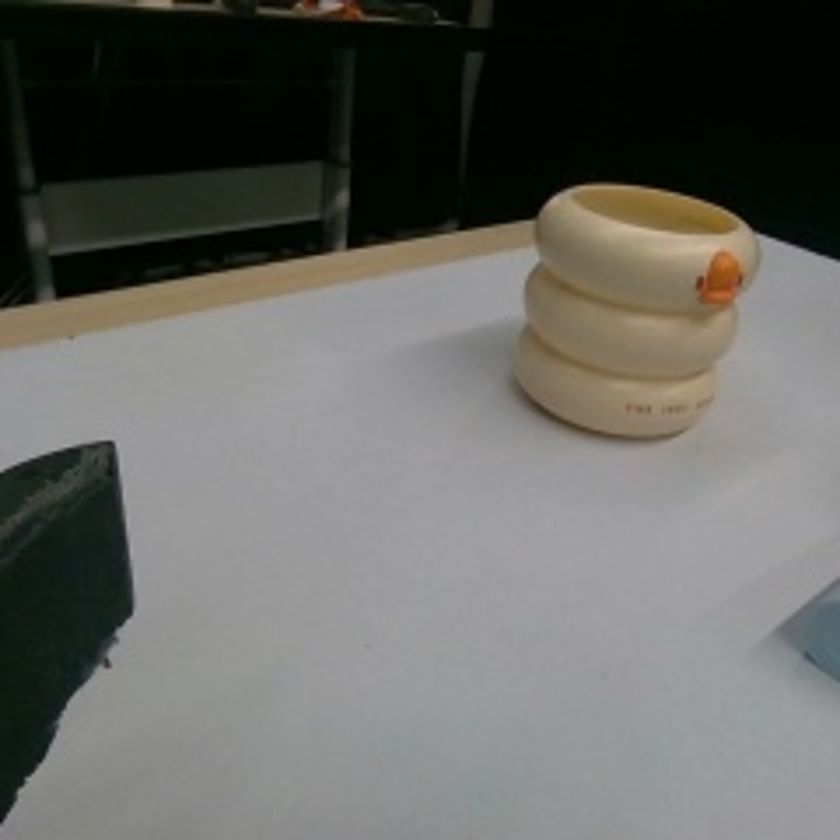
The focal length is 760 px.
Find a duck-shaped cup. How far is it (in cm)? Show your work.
Location: (649, 253)
Edges: (528, 294), (731, 328)
Span in the image = √((731 − 528)² + (328 − 294)²) = 206 px
Real span ≈ 9.2 cm
Distance = focal length × real span ÷ span in the image = 760 × 9.2 ÷ 206 = 33.9 cm
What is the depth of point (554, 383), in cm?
35.6
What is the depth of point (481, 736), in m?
0.214
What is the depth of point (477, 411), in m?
0.372
